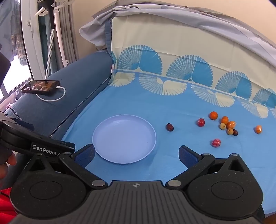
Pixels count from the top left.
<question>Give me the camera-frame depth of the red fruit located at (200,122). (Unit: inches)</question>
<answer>17.2 inches</answer>
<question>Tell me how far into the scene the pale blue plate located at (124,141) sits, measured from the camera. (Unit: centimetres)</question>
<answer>39.7 centimetres</answer>
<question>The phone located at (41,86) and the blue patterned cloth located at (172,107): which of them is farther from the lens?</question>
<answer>the blue patterned cloth</answer>
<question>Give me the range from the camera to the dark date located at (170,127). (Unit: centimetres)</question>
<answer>43.2 centimetres</answer>
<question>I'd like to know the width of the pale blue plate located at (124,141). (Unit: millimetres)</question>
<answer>196 millimetres</answer>
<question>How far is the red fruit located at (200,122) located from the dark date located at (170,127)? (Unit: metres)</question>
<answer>0.123 metres</answer>
